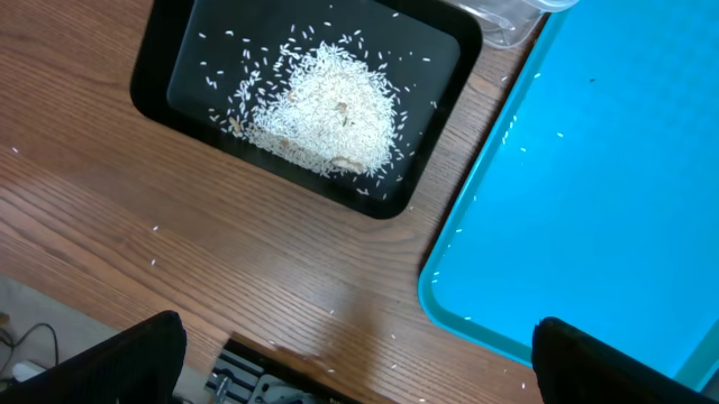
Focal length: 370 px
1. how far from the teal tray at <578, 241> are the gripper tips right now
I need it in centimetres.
33.3 cm
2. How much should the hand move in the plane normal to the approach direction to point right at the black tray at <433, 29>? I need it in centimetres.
6.4 cm to the right, 6.9 cm up
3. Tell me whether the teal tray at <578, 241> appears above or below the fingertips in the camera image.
above
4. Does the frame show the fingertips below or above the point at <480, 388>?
above
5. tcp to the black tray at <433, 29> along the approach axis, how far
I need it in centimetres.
29.0 cm
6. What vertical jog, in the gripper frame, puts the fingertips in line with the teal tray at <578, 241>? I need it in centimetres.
11.7 cm down
